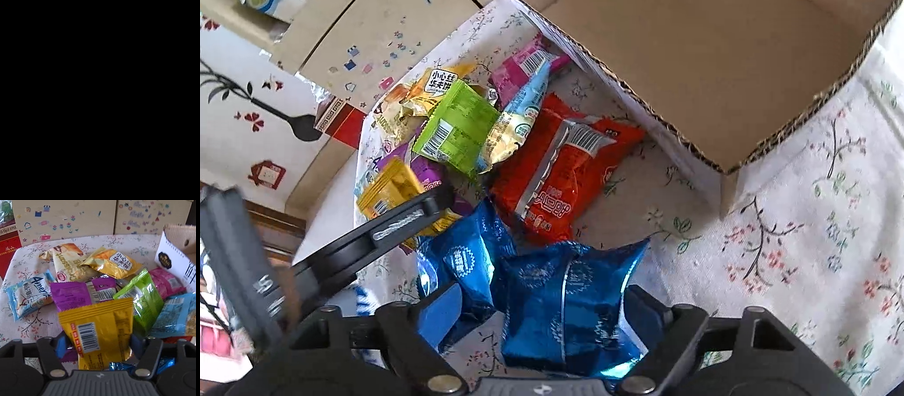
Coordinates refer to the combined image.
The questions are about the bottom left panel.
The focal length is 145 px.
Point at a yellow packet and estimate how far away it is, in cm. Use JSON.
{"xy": [100, 327], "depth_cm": 12.1}
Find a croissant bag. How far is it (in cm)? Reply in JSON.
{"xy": [67, 263], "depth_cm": 21.7}
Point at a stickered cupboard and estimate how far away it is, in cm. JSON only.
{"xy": [102, 211], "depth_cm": 32.9}
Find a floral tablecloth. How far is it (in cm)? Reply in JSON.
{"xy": [28, 321], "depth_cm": 19.1}
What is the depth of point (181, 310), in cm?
15.6
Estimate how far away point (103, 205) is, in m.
0.316
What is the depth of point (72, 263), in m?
0.218
